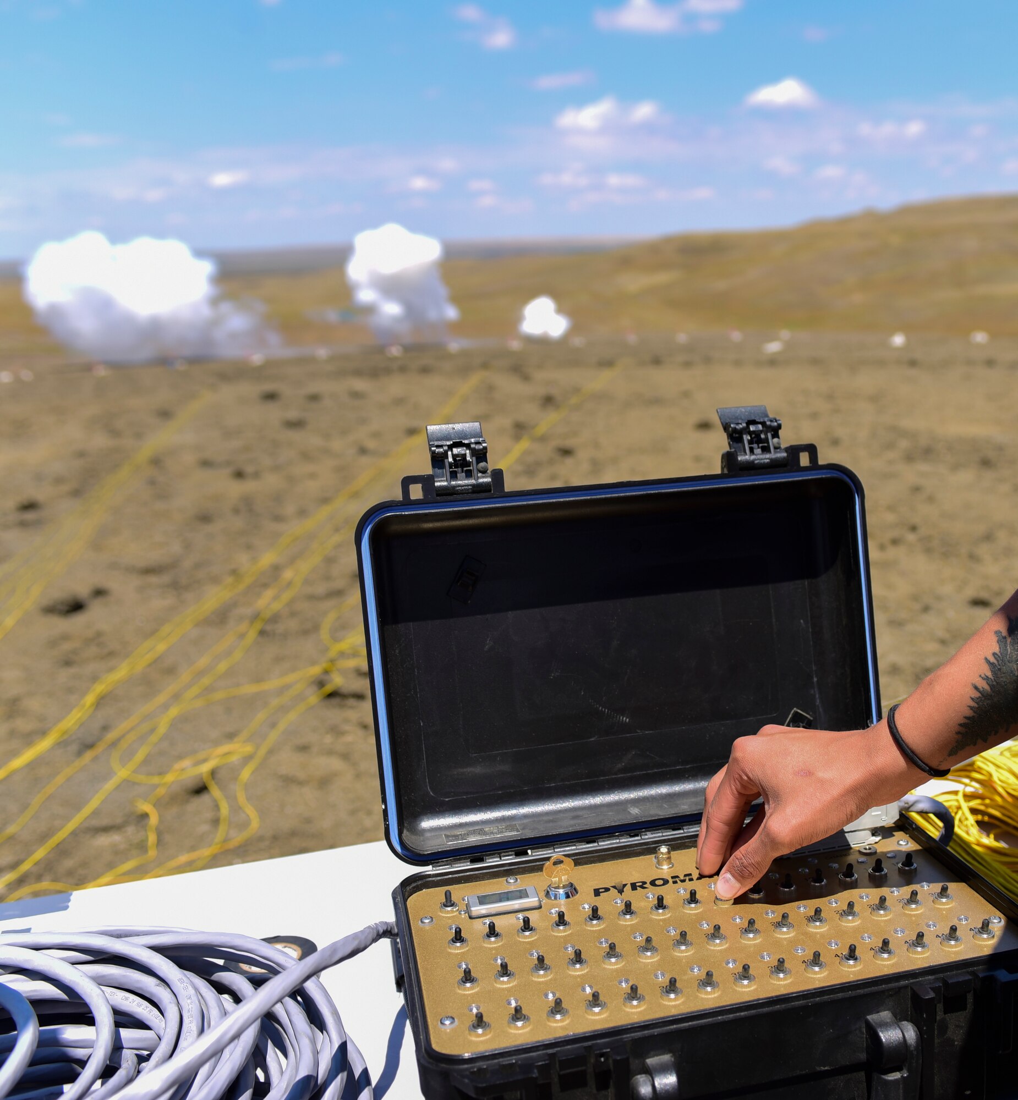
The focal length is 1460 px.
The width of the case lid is 42 cm.
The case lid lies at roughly 122 cm from the camera.
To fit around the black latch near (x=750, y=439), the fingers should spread 6 cm.
